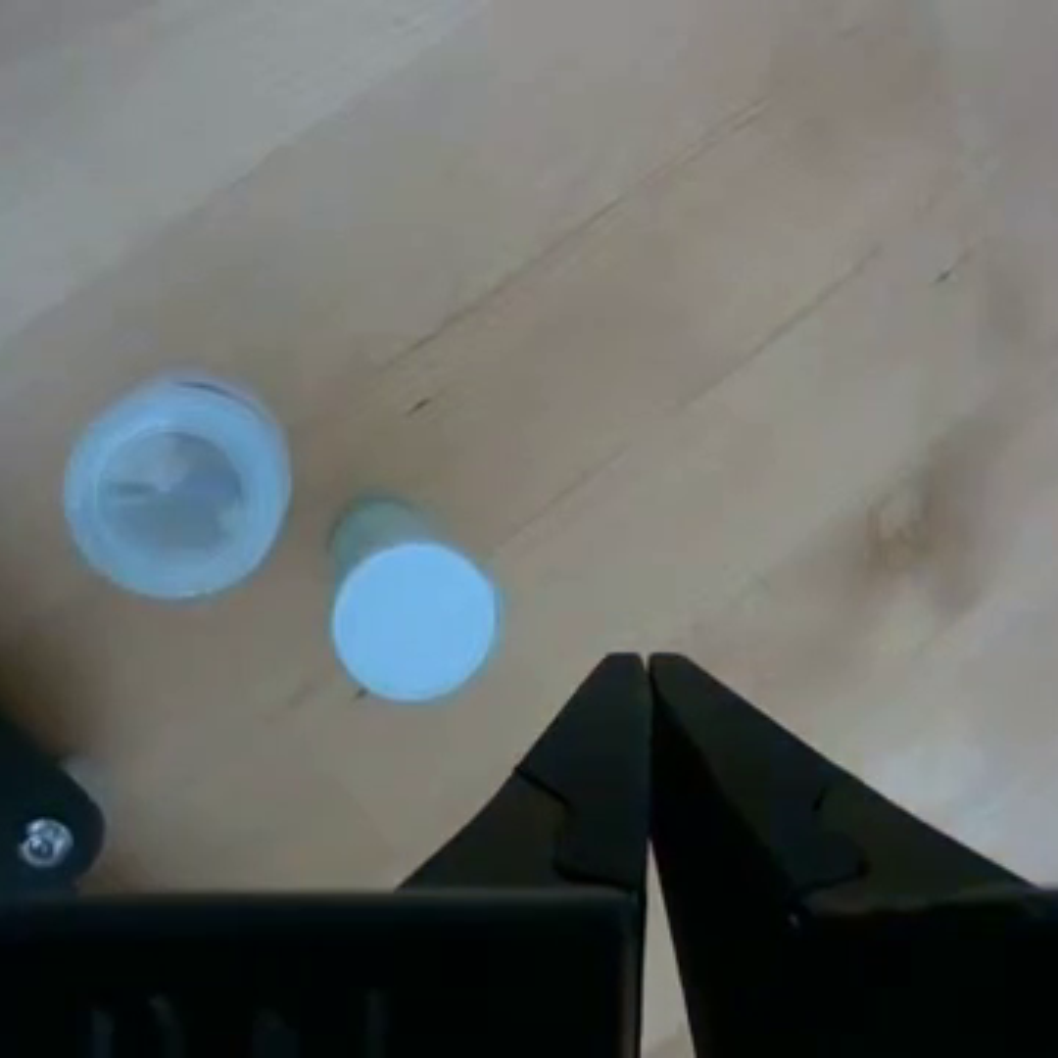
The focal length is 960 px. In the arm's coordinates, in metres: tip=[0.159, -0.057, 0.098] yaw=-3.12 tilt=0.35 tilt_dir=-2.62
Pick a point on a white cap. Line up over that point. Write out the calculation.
White cap: at (412, 603)
Going straight down, the gripper lands at: (511, 600)
Error right in the image ≈ -0.016 m
Error up in the image ≈ 0.000 m
Image right, in the arm's axes = (cos(yaw), sin(yaw)) = (cos(-3.12), sin(-3.12)) = (-1.000, -0.022)
Image up, in the arm's axes = (-sin(yaw), cos(yaw)) = (0.022, -1.000)
Move = error right * image right + error up * image up = -0.016 * (-1.000, -0.022) + 0.000 * (0.022, -1.000) = (0.016, 0.000) m
New position = tip + move = (0.159, -0.057) + (0.016, 0.000) = (0.175, -0.057) m
Length of the move = sqrt(0.016^2 + 0.000^2) = 0.016 m
Lined up before moving (within 0.02 m)? 0.016 < 0.02, so yes
